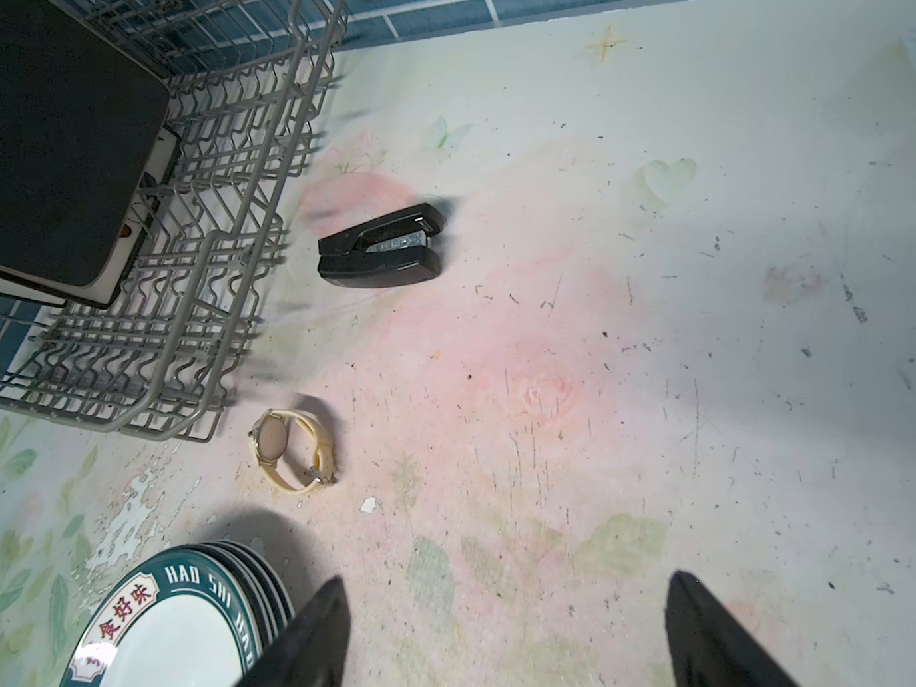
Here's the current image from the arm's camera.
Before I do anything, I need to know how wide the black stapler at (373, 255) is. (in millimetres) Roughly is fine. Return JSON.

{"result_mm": 51}

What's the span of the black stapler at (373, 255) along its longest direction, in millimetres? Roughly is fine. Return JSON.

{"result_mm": 93}

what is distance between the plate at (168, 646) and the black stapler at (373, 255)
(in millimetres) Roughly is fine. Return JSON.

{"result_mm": 295}

